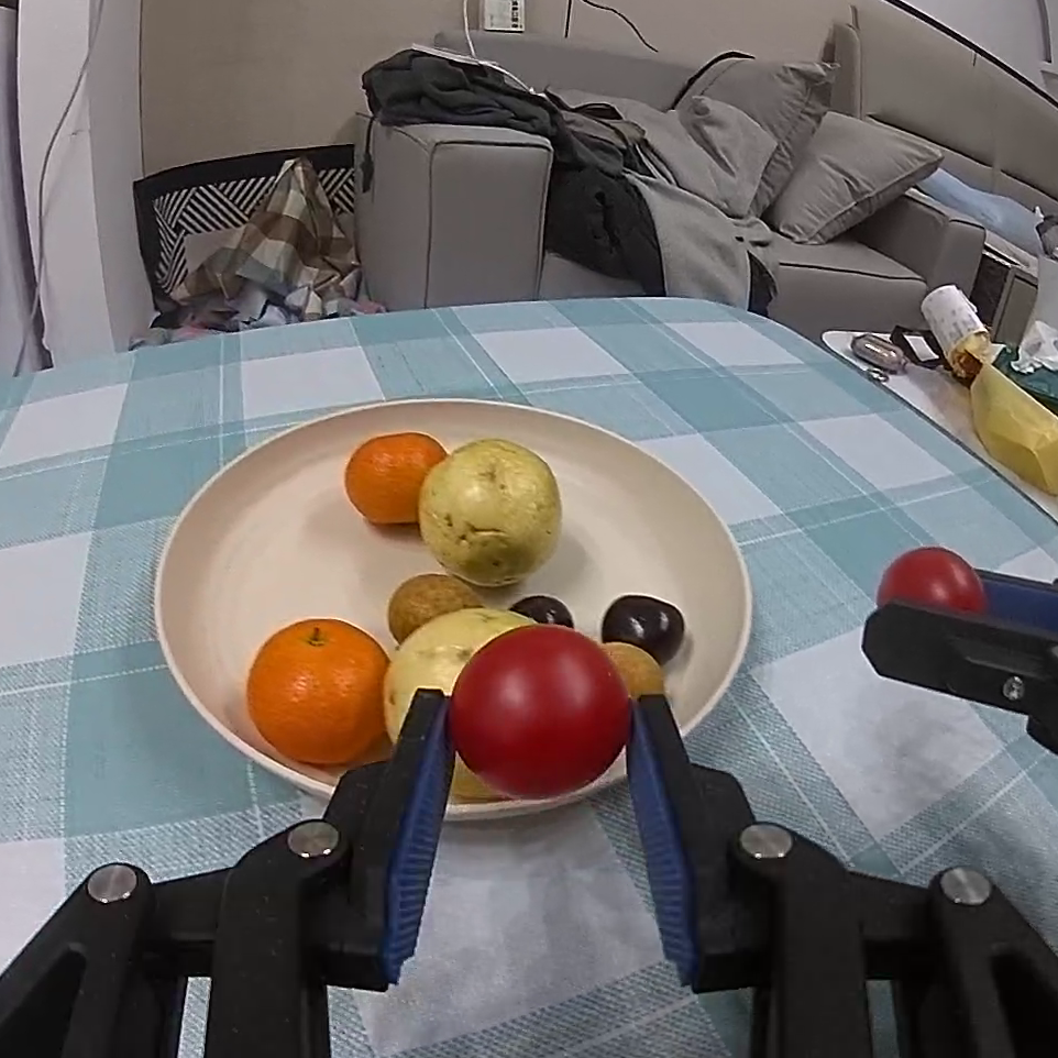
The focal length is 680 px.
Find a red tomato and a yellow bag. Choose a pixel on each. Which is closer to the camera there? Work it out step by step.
Red tomato: pixel (542, 707), depth: about 10.7 cm
Yellow bag: pixel (1012, 423), depth: about 53.9 cm
Compare the depths: 10.7 < 53.9
Closer to the camera: red tomato
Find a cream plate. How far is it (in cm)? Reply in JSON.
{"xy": [267, 548], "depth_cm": 23.9}
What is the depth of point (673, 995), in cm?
13.4
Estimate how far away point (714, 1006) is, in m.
0.132
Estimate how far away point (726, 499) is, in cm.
30.5
